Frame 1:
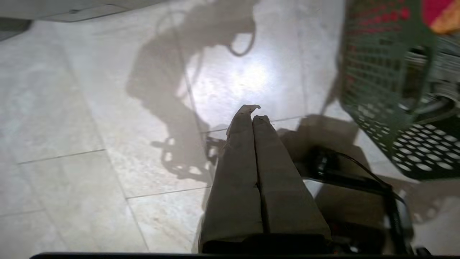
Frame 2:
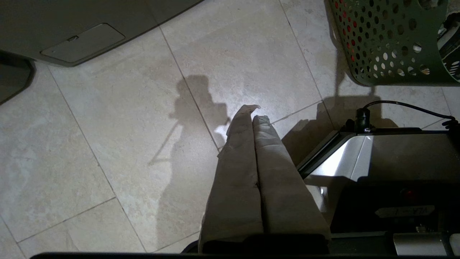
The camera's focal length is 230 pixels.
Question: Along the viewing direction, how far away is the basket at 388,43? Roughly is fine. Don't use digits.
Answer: four hundred eighty-five millimetres

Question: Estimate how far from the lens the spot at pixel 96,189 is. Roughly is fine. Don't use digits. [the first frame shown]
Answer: nine hundred thirty-two millimetres

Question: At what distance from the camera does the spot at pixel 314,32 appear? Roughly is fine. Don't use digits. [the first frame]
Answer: six hundred sixty-five millimetres

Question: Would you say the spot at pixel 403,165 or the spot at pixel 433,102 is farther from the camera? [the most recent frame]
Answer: the spot at pixel 433,102

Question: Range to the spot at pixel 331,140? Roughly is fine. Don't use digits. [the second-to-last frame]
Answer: seven hundred seventy-four millimetres

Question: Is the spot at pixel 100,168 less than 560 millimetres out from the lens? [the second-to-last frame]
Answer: no

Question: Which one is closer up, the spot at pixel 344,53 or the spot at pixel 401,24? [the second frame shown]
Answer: the spot at pixel 401,24

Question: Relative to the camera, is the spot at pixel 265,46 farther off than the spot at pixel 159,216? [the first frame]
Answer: no

